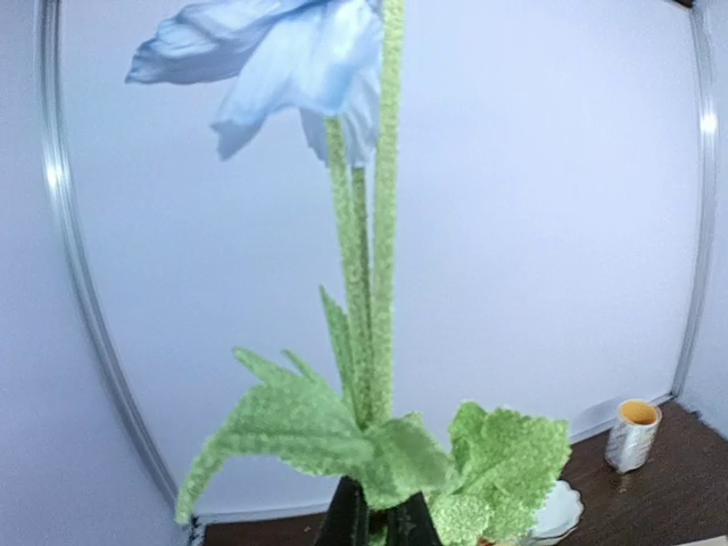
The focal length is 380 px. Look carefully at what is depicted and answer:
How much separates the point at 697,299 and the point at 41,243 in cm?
126.2

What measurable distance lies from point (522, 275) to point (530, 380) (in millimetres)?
207

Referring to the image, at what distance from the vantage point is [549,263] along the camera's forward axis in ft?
1.963

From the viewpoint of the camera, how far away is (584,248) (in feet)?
1.984

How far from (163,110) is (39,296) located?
0.298 metres

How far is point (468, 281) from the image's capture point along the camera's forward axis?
1.901 feet

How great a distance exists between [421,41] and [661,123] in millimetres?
518

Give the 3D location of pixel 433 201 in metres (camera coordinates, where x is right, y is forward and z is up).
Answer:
(0.087, 0.537, 0.119)

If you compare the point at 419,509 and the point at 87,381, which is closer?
the point at 419,509

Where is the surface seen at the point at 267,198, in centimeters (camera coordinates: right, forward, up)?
(-14.3, 49.6, 11.7)

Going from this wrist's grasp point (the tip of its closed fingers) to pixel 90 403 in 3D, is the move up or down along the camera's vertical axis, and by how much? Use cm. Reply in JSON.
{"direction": "down", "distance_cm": 12.1}

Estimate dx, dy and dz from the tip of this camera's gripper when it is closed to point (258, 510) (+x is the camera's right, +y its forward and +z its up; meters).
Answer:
(-0.222, 0.535, -0.381)

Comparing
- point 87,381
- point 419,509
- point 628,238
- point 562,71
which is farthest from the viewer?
point 628,238

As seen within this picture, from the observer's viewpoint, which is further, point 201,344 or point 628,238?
point 628,238

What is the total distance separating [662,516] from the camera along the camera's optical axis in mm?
451

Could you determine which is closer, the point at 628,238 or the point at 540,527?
the point at 540,527

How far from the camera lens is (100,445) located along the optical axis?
0.435 meters

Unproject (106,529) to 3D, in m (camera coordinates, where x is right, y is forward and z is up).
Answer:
(-0.377, 0.373, -0.346)

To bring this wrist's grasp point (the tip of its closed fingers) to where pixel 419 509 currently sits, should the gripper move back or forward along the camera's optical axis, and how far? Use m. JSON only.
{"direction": "back", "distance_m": 0.023}

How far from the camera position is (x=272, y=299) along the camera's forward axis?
0.534 m

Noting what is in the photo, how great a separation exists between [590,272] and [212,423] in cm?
71.1

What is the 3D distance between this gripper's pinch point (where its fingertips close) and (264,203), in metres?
0.460

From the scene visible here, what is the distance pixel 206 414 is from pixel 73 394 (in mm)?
222

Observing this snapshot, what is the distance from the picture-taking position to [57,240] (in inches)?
16.35

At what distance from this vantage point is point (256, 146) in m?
0.474

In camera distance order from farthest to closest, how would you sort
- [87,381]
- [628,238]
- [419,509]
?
[628,238] > [87,381] > [419,509]

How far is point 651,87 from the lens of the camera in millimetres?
544
